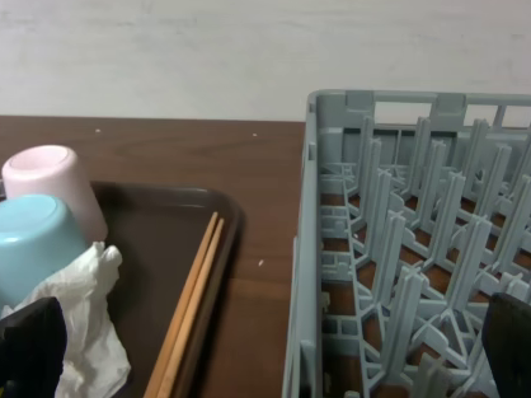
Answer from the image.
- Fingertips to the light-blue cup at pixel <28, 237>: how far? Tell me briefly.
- approx 21.4 centimetres
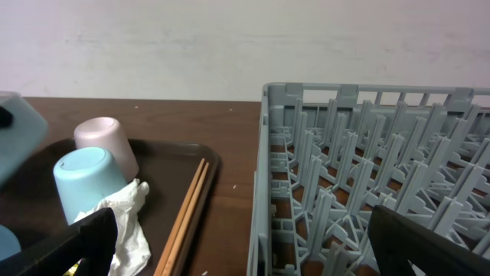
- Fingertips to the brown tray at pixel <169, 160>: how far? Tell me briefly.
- approx 32.9 centimetres
